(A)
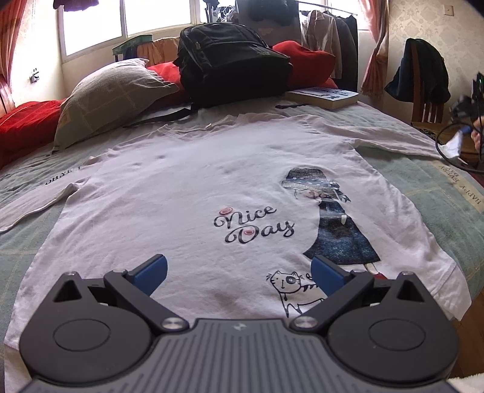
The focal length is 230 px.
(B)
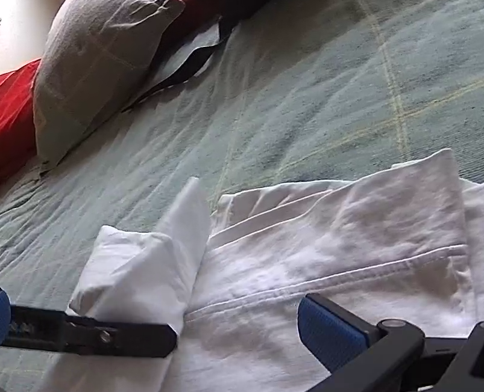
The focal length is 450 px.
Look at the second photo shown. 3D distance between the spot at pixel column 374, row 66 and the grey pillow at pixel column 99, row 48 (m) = 0.55
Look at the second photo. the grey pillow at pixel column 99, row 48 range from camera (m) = 0.73
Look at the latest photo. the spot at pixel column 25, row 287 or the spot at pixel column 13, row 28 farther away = spot at pixel column 13, row 28
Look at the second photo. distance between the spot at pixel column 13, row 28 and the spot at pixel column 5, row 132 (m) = 1.46
